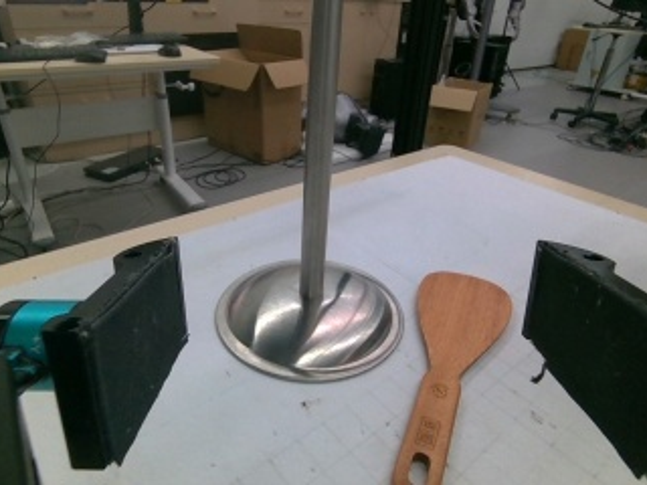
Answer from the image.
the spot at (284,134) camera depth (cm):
222.2
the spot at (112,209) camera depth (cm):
180.5
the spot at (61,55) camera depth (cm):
131.4
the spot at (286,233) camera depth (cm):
46.0
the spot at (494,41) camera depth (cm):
349.2
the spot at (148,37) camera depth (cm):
157.8
